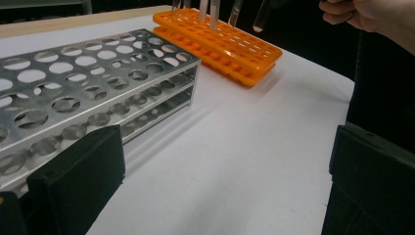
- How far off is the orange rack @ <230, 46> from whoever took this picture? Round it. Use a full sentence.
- The distance between the lens and the orange rack @ <230, 46> is 38 centimeters.
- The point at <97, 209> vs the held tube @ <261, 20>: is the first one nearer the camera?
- Yes
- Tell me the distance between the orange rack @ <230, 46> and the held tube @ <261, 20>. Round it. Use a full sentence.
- The actual distance between the orange rack @ <230, 46> and the held tube @ <261, 20> is close to 9 centimeters.
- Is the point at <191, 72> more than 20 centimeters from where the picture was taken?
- Yes
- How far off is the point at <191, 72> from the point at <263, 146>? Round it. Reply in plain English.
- Straight-line distance, the point at <263, 146> to the point at <191, 72>: 14 centimeters.
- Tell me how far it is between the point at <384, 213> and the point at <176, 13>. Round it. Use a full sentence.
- distance from the point at <384, 213> to the point at <176, 13> is roughly 46 centimeters
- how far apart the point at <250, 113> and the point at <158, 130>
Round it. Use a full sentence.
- In the real scene, the point at <250, 113> and the point at <158, 130> are separated by 15 centimeters, point to point.
